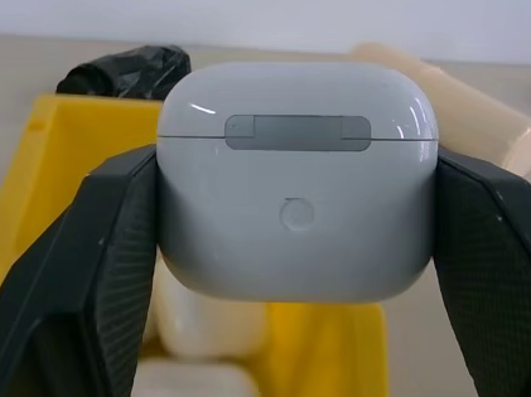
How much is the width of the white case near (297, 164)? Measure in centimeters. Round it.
5
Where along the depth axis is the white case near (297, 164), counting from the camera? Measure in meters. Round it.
0.09
